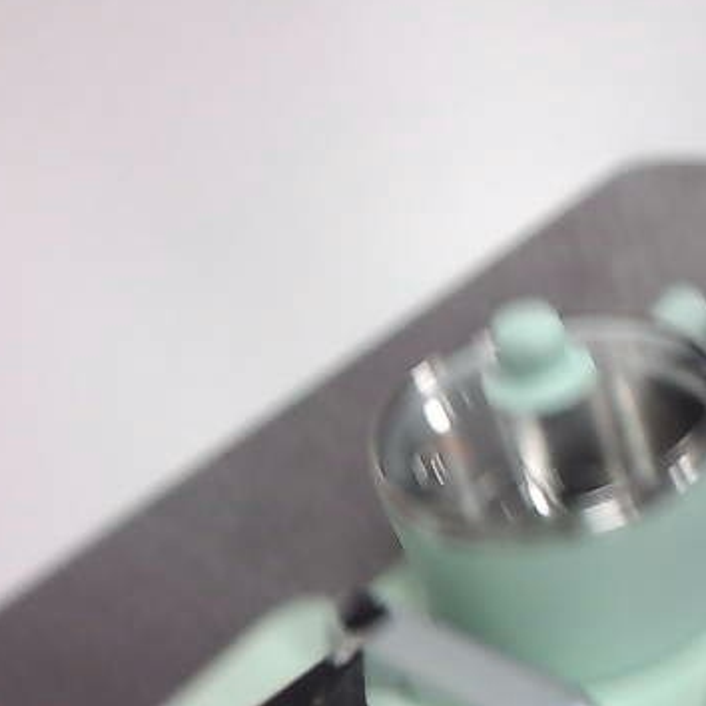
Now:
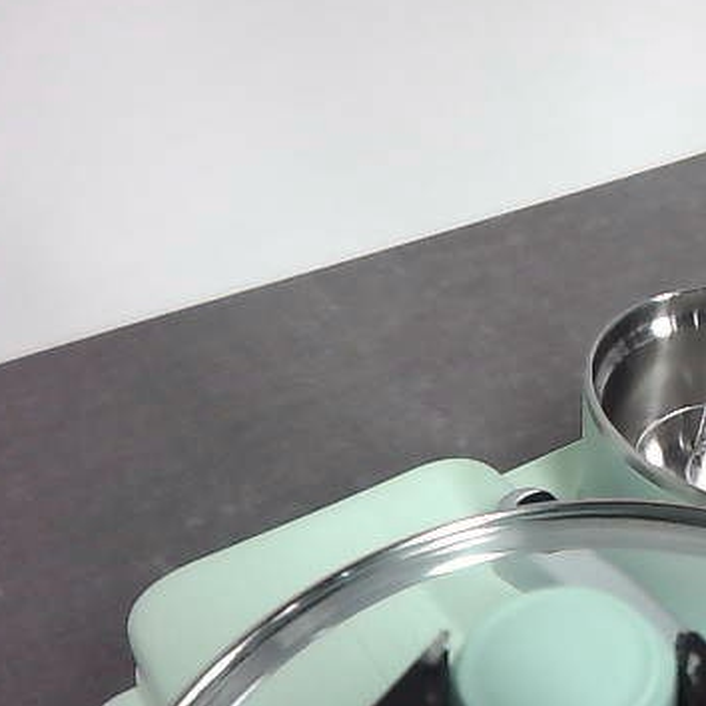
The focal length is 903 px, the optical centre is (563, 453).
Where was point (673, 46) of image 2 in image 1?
[410, 187]
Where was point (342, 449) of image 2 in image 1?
[207, 654]
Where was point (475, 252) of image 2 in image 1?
[295, 427]
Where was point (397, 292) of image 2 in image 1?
[230, 490]
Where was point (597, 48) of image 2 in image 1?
[340, 212]
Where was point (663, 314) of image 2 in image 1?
[432, 401]
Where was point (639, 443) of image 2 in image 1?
[455, 526]
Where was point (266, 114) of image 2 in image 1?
[40, 378]
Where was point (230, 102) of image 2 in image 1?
[0, 380]
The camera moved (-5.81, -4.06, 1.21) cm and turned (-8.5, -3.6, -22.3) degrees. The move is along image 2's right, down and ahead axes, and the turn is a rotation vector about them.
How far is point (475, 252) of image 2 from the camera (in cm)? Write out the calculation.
In image 1: (295, 427)
Lens distortion: small
Corrected for the turn = (295, 427) rotated by (8.5, 3.6, 22.3) degrees = (405, 206)
Parallax in x = 405 − 475 = -70 px
Pixels from centre = 405 − 563 = -158 px
Depth = (focal length × move right − pixels from centre × move ahead) ÷ parallax = (903 × (-5.81) − (-158) × 1.21) ÷ (-70) = (-5246.43 − (-191.18)) ÷ (-70) = -5055.25 ÷ (-70) = 72.2 cm
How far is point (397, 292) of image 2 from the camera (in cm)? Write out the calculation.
In image 1: (230, 490)
Lens distortion: small
Corrected for the turn = (230, 490) rotated by (8.5, 3.6, 22.3) degrees = (324, 242)
Parallax in x = 324 − 397 = -73 px
Pixels from centre = 324 − 563 = -239 px
Depth = (focal length × move right − pixels from centre × move ahead) ÷ parallax = (903 × (-5.81) − (-239) × 1.21) ÷ (-73) = (-5246.43 − (-289.19)) ÷ (-73) = -4957.24 ÷ (-73) = 67.9 cm
